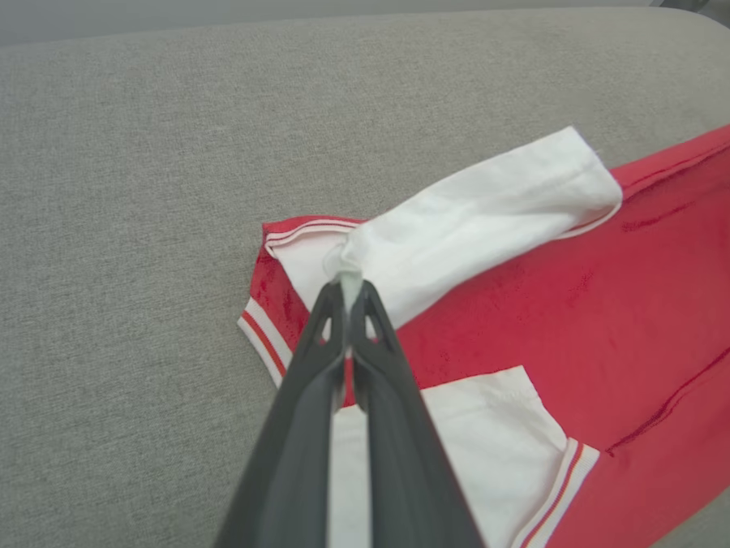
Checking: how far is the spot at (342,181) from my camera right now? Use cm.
Estimated at 25.5 centimeters.
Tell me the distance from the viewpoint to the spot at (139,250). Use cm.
20.9 centimeters, roughly.
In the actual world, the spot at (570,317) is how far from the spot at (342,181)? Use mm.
It comes to 163 millimeters.
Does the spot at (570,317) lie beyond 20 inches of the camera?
Nope.
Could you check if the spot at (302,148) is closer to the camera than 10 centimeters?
Nope.
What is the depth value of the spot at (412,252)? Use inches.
It's 5.3 inches away.
